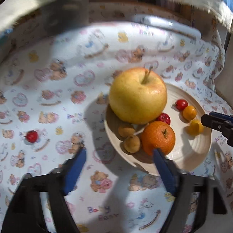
farther item, the mandarin located at <158, 138> vs the blurred yellow fruit located at <195, 127>	The blurred yellow fruit
closest to lens, the surface at <54, 91> or the big yellow apple located at <137, 96>	The big yellow apple located at <137, 96>
camera depth of the lone red cherry tomato located at <31, 136>	154 mm
the cream plate located at <191, 157> camera distance	136 mm
proximity winner the surface at <143, 182> vs the surface at <101, 151>	The surface at <143, 182>
farthest of the surface at <149, 138> and the surface at <201, 134>	The surface at <201, 134>
the surface at <186, 150> z distance from camera	148 mm
